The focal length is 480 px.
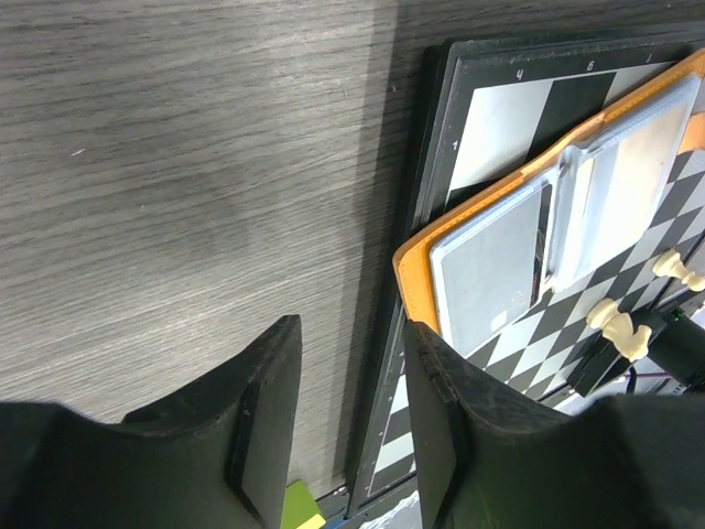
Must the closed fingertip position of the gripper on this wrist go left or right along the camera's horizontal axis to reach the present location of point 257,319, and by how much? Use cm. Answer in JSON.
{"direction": "left", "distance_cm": 3.6}

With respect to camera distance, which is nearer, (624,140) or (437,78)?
(437,78)

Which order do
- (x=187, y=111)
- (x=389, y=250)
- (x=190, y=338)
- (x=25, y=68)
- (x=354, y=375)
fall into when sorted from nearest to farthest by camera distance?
(x=25, y=68)
(x=187, y=111)
(x=190, y=338)
(x=389, y=250)
(x=354, y=375)

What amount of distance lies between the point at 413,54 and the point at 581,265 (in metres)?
0.146

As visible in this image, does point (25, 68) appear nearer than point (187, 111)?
Yes

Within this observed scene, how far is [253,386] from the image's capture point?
0.088 metres

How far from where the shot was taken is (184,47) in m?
0.114

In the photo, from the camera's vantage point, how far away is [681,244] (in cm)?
34.8

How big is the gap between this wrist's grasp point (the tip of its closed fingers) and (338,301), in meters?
0.058

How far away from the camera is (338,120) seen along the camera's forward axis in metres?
0.149

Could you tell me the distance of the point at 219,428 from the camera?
6.2 centimetres

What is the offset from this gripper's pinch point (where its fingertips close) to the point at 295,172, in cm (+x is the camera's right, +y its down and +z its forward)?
(-1.7, -4.8, 0.4)

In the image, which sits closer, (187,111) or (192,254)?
(187,111)

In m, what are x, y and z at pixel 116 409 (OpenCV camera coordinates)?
(-0.088, 0.054, 0.177)

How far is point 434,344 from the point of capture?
0.374 feet

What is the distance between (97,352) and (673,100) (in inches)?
9.25

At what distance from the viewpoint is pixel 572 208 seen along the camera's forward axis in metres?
0.196

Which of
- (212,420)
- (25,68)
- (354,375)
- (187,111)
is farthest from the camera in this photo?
(354,375)

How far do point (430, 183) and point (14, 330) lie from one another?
0.434 ft

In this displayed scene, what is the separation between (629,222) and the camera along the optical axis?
0.235m

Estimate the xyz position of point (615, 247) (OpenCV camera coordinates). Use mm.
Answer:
(137, -9, 246)

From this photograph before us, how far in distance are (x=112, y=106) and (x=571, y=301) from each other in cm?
27.5

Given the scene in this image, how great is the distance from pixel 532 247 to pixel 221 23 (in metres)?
0.148

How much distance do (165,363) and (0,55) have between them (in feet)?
0.364

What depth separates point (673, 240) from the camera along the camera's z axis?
1.090ft

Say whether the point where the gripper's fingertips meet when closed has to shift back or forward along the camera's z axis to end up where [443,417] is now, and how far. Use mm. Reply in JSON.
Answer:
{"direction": "back", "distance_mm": 73}

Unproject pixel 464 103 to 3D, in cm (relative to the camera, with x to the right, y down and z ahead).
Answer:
(3.4, -4.9, 14.3)
